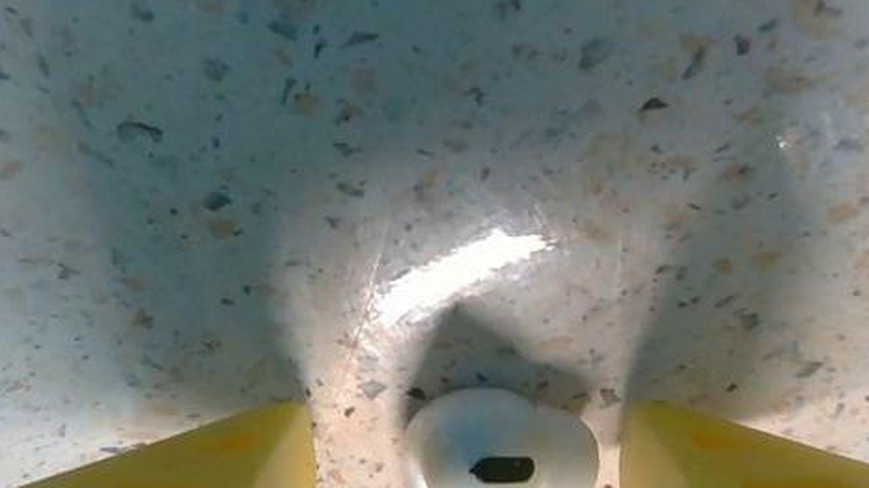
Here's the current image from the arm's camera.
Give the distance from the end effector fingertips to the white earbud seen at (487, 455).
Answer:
0.015 metres
